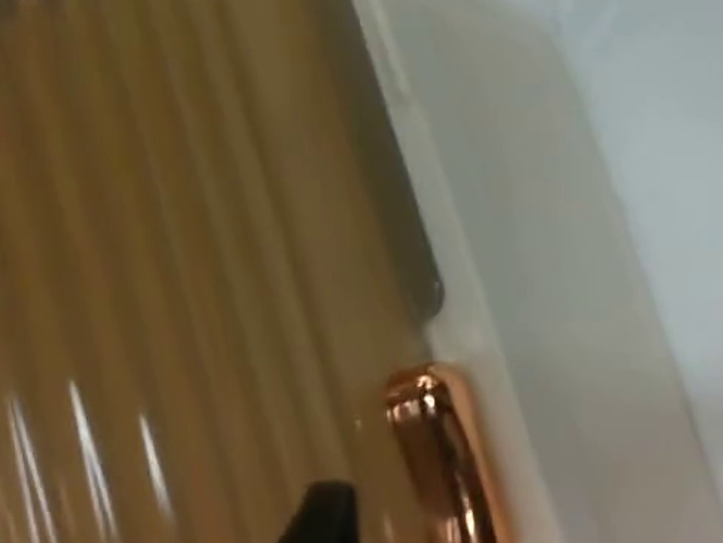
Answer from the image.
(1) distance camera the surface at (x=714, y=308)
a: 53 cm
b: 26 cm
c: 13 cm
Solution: b
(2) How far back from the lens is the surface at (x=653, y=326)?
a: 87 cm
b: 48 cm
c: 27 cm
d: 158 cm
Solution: c
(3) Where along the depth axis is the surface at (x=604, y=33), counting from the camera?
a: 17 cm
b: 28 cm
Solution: b
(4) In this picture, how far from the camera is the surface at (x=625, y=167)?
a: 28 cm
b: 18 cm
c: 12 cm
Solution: a
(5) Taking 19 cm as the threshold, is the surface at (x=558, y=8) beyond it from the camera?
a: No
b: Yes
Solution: b
